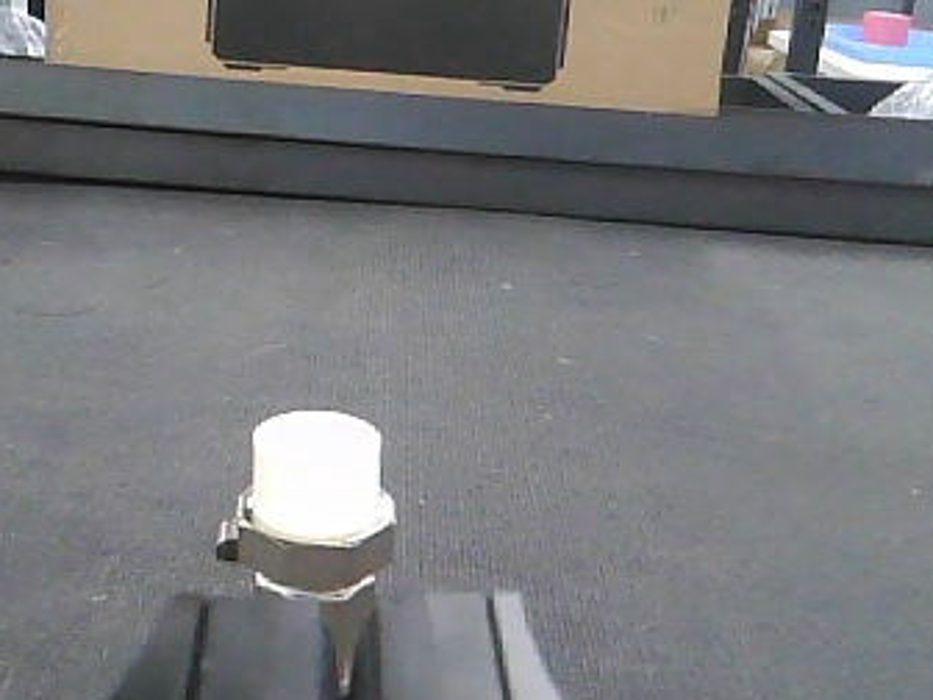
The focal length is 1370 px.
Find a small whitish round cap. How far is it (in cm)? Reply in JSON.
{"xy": [317, 459], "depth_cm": 33.6}
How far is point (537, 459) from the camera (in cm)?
55.4
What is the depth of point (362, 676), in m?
0.096
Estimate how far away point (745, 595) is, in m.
0.461
